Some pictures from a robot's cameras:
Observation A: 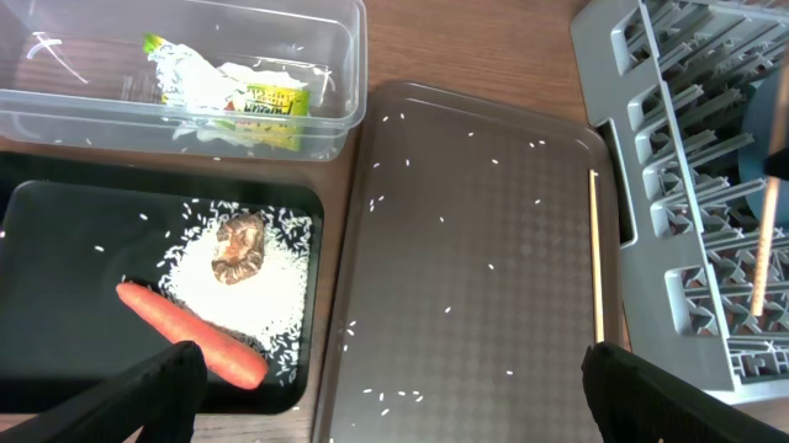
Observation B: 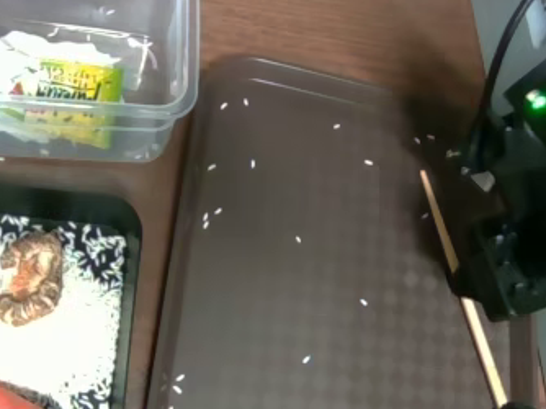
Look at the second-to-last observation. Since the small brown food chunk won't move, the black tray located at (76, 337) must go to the right in the image to meet it.
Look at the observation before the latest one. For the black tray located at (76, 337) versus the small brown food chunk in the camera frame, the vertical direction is down.
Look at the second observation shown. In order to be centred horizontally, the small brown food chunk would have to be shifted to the right.
